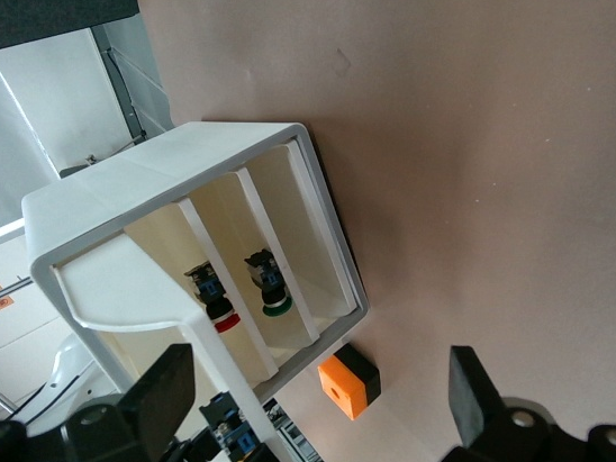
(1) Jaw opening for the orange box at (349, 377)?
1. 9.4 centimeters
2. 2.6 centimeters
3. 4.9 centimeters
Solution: 1.
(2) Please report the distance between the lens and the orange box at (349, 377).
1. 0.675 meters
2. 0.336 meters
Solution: 1.
